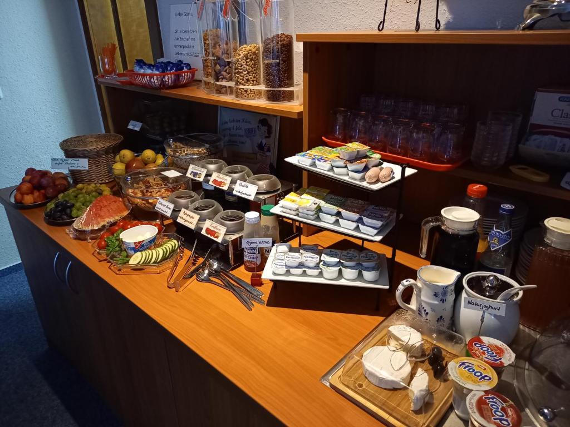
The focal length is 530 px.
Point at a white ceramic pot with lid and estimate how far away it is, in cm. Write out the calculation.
Position in the image: (490, 306)
Edges: (477, 271), (495, 338)
Apparent size = sqrt((495 - 477)^2 + (338 - 271)^2) = 69 px
True size: about 13.5 cm
Depth = focal length * true size / apparent size = 530 * 13.5 / 69 = 103.7 cm
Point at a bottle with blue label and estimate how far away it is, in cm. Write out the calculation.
Position in the image: (499, 244)
Edges: (494, 272), (507, 203)
Apparent size = sqrt((507 - 494)^2 + (272 - 203)^2) = 70 px
True size: about 14.8 cm
Depth = focal length * true size / apparent size = 530 * 14.8 / 70 = 112.1 cm
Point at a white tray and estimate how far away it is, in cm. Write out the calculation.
Position in the image: (354, 182)
Edges: (285, 160), (414, 172)
Apparent size = sqrt((414 - 285)^2 + (172 - 160)^2) = 130 px
True size: about 28.2 cm
Depth = focal length * true size / apparent size = 530 * 28.2 / 130 = 115.0 cm
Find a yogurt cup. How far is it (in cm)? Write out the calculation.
Position in the image: (469, 381)
Edges: (457, 416), (477, 360)
Apparent size = sqrt((477 - 457)^2 + (416 - 360)^2) = 59 px
True size: about 10.3 cm
Depth = focal length * true size / apparent size = 530 * 10.3 / 59 = 92.5 cm
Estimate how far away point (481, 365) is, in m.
0.920
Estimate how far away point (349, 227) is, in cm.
115.0
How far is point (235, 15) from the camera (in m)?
1.500
